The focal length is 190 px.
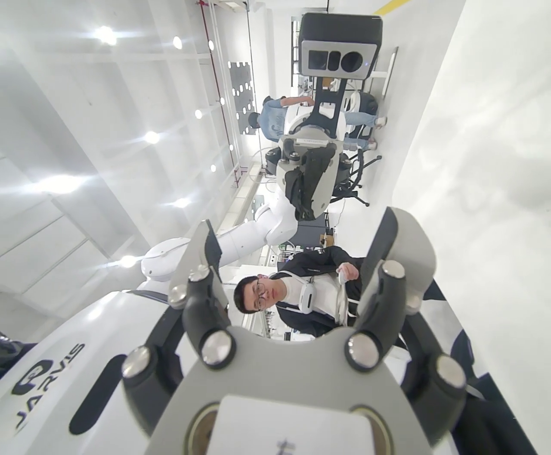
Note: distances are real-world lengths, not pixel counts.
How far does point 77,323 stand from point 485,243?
23.67 inches

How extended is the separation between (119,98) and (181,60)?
6.191 feet

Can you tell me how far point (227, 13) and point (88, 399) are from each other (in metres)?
7.232

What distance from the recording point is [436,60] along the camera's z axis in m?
1.406

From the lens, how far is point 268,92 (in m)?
5.553

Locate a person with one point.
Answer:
[302, 297]

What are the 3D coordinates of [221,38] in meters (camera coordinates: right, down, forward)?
(-1.896, -4.656, 5.135)

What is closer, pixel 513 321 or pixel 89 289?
pixel 513 321

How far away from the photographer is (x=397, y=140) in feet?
6.295

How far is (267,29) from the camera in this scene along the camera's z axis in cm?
489.3

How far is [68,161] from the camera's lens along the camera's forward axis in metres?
2.735

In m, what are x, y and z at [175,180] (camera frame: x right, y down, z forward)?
(-2.623, -0.737, 4.321)

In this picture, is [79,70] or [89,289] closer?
[79,70]

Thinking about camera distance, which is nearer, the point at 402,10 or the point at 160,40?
the point at 402,10

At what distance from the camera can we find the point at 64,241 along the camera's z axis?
2.858 metres

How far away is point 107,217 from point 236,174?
12.062ft

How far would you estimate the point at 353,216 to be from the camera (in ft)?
10.717

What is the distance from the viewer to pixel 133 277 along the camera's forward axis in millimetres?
3782
